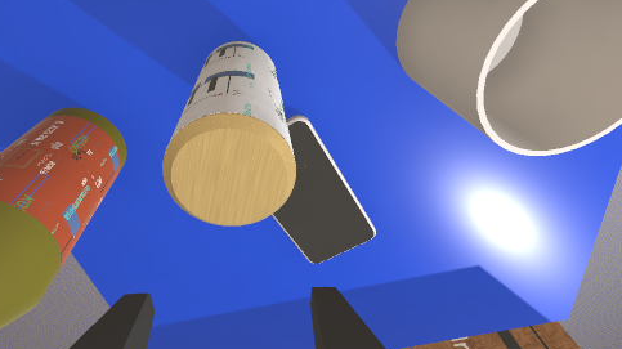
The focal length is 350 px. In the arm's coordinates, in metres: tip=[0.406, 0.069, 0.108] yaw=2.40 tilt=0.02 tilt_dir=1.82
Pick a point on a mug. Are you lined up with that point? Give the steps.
Mug: pixel (551, 50)
Where the gripper would land: (238, 189)
Error right in the picture ≈ 0.191 m
Error up in the picture ≈ 0.027 m
Picture right, in the arm's axes = (cos(yaw), sin(yaw)) = (cos(2.40), sin(2.40)) = (-0.737, 0.675)
Picture up, in the arm's axes = (-sin(yaw), cos(yaw)) = (-0.675, -0.737)
Move = error right * picture right + error up * picture up = 0.191 * (-0.737, 0.675) + 0.027 * (-0.675, -0.737) = (-0.159, 0.109) m
New position = tip + move = (0.406, 0.069) + (-0.159, 0.109) = (0.247, 0.178) m
Length of the move = sqrt((-0.159)^2 + 0.109^2) = 0.193 m
Lined up (within 0.02 m)? 0.193 >= 0.02, so no
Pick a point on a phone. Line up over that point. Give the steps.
Phone: pixel (321, 201)
Where the gripper would land: (238, 189)
Error right in the picture ≈ 0.061 m
Error up in the picture ≈ -0.104 m
Picture right, in the arm's axes = (cos(yaw), sin(yaw)) = (cos(2.40), sin(2.40)) = (-0.737, 0.675)
Picture up, in the arm's axes = (-sin(yaw), cos(yaw)) = (-0.675, -0.737)
Move = error right * picture right + error up * picture up = 0.061 * (-0.737, 0.675) + (-0.104) * (-0.675, -0.737) = (0.025, 0.118) m
New position = tip + move = (0.406, 0.069) + (0.025, 0.118) = (0.431, 0.187) m
Length of the move = sqrt(0.025^2 + 0.118^2) = 0.121 m
Lined up before the move (within 0.02 m)? 0.121 >= 0.02, so no
